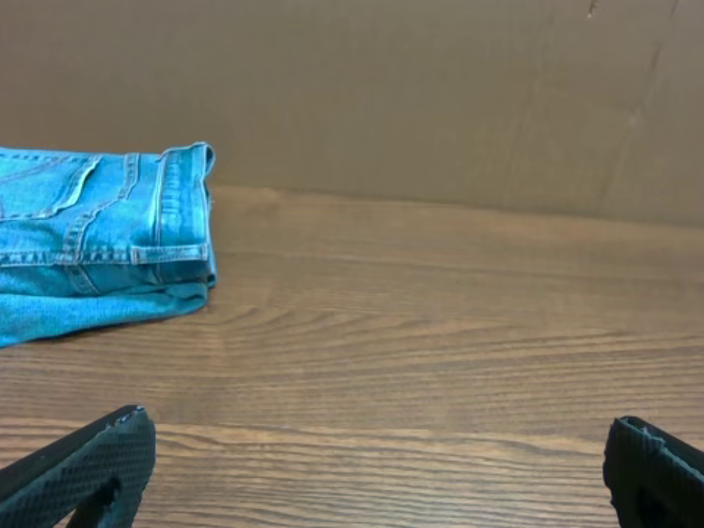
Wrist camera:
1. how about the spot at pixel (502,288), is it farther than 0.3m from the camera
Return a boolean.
True
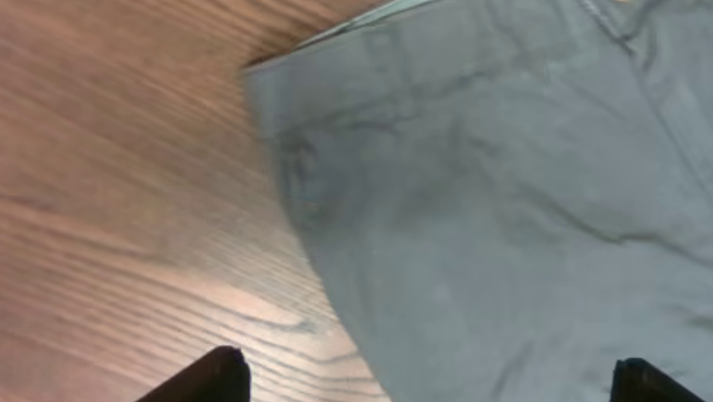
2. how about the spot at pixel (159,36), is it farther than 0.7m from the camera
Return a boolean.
False
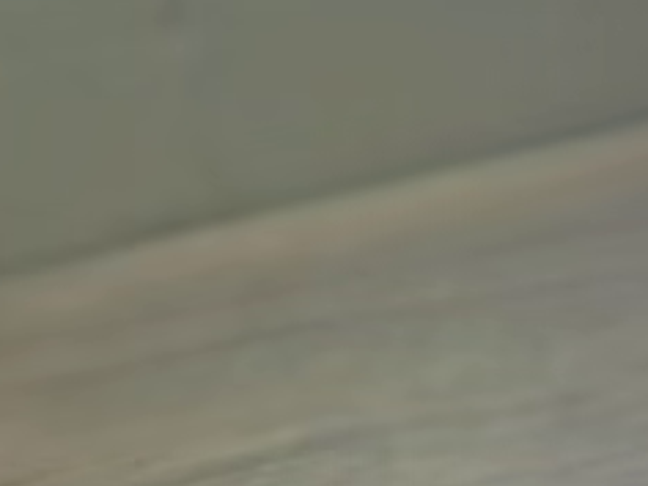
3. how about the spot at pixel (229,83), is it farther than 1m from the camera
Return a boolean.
False
